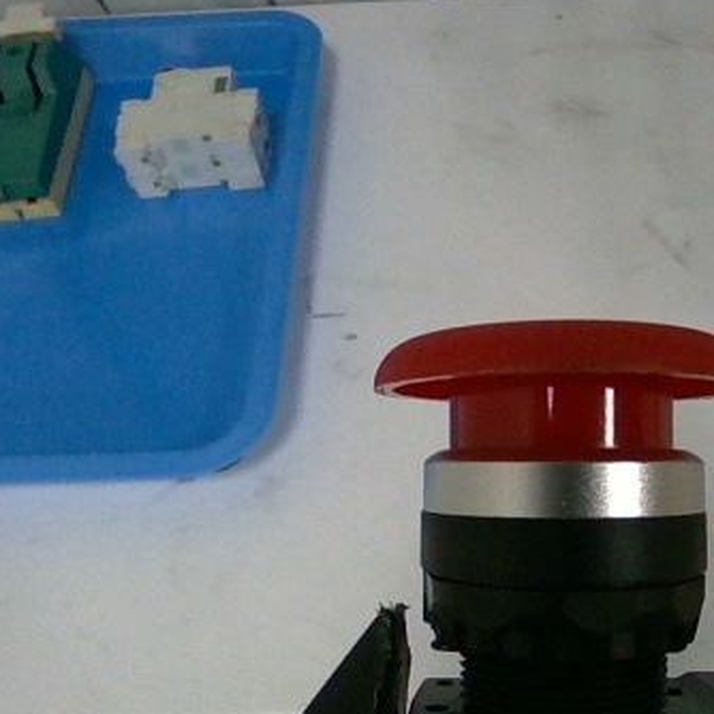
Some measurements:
Input: Right or left: which way would the green-and-cream component need to move to be horizontally centred in the frame?
Output: right
Input: The green-and-cream component is the destination. Which way should the button be pushed: left or right?
Output: left
Input: If we moved the white terminal block at (193, 133) instead of the camera, which way sideways would it need to go to be horizontally centred in the photo?
Output: right
Input: Using the green-and-cream component as the baseline, is the button farther from the camera or closer to it?
Output: closer
Input: Does the white terminal block at (193, 133) measure more than 10 centimetres in width? Reply YES or NO.
Output: NO
Input: To reach where the white terminal block at (193, 133) sits, must the button move closer to the camera or farther from the camera?
Output: farther
